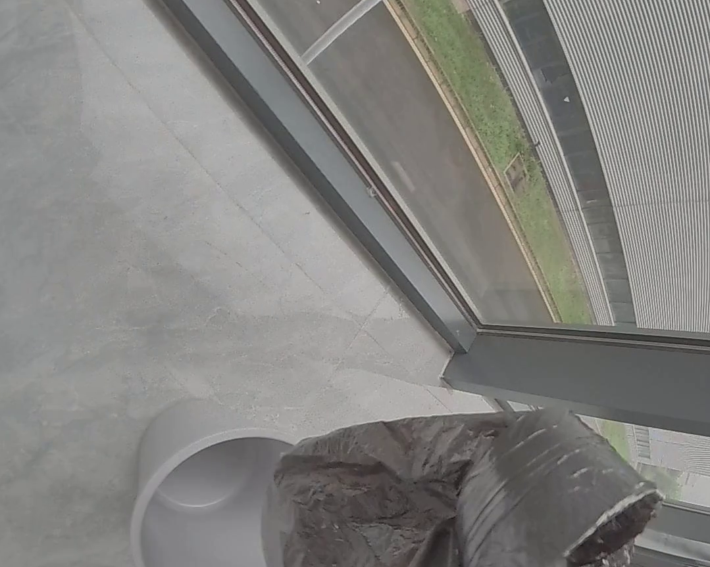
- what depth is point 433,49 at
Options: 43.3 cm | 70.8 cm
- 43.3 cm
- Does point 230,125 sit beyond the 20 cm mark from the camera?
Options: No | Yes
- Yes
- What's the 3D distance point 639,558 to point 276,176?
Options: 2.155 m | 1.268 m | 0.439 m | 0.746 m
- 2.155 m
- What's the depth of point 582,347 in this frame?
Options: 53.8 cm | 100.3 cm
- 53.8 cm
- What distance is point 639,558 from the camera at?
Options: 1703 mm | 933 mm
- 933 mm
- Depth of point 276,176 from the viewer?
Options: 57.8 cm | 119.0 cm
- 57.8 cm
